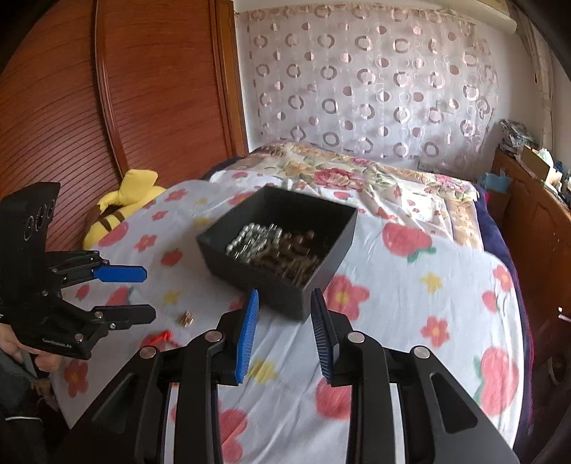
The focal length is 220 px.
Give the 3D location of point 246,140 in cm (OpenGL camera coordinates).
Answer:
(-41.7, 109.4, -221.1)

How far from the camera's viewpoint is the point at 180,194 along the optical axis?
1.397 feet

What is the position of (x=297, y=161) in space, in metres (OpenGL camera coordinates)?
(0.073, 0.435, -1.156)

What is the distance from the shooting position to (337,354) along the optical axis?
72 millimetres

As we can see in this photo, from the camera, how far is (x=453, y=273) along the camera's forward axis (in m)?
0.216

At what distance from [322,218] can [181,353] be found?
22.0 centimetres

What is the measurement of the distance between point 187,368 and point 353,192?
3.123 ft

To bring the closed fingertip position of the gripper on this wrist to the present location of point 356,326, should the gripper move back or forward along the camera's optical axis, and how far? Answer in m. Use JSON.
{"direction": "forward", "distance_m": 0.058}

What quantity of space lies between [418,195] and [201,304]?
1.016m

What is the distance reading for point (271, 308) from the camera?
0.210 meters

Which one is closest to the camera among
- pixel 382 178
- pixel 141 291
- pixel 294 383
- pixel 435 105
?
pixel 294 383

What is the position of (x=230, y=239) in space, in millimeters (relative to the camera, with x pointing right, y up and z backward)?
(-65, 1, -260)

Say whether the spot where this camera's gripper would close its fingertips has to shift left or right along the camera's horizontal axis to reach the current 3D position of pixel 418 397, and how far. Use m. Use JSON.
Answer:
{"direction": "right", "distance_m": 0.041}

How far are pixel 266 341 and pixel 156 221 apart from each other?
304 mm

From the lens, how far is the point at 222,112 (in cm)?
109.9

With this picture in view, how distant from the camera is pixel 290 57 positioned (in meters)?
1.465

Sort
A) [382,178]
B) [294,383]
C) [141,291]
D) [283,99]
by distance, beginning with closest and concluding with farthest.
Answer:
1. [294,383]
2. [141,291]
3. [382,178]
4. [283,99]

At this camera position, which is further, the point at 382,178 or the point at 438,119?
the point at 438,119

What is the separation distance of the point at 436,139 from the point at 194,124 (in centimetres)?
182.5

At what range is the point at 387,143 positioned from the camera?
1.649 m

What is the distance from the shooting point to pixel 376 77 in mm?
1315

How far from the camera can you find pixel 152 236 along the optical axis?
319 millimetres

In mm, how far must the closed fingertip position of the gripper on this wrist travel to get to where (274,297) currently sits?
61

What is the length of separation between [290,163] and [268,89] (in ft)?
4.041

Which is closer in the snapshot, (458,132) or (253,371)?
(253,371)

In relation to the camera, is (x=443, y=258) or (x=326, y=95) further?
(x=326, y=95)

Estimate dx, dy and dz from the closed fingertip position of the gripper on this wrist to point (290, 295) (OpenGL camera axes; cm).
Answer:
(0.4, -0.7, -4.1)
